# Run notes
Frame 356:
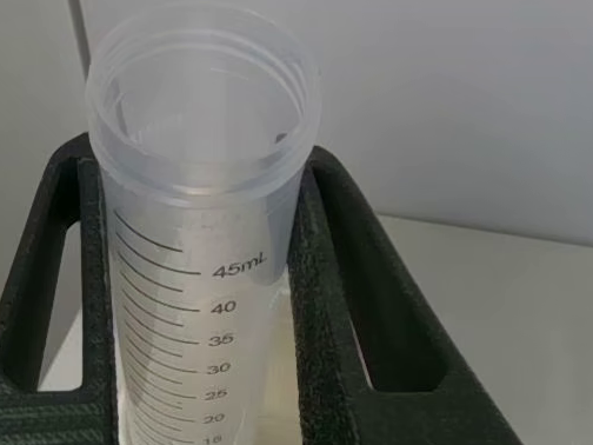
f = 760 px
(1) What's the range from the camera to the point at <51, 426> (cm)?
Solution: about 7.4 cm
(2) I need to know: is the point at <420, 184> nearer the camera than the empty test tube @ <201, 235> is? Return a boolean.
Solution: false
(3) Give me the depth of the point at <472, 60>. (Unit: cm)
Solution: about 32.0 cm
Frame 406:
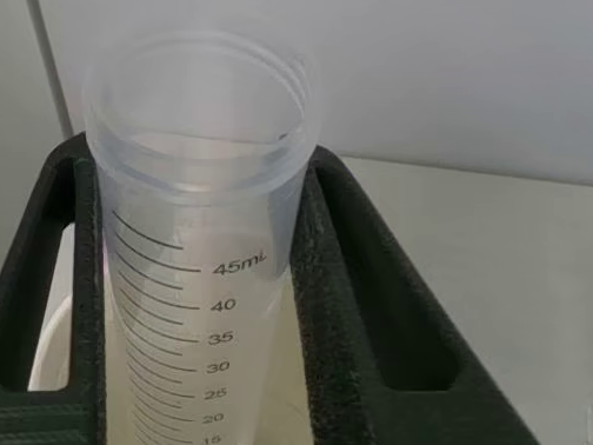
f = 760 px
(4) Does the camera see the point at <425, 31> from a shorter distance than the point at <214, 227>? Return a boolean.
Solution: false
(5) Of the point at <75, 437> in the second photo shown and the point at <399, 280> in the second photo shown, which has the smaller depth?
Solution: the point at <75, 437> in the second photo shown
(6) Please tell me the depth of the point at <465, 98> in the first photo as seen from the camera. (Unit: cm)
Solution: about 33.4 cm
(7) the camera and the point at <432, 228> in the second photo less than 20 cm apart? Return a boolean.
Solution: false
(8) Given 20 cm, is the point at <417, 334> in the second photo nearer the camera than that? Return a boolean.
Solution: true
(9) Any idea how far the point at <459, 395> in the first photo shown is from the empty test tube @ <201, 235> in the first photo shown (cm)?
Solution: about 4.4 cm
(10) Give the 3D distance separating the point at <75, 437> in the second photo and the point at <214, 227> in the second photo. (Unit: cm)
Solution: about 4.4 cm
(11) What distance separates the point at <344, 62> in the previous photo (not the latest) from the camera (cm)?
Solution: about 33.3 cm
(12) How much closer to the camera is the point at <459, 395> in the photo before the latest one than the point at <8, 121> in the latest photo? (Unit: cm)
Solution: 31.0 cm
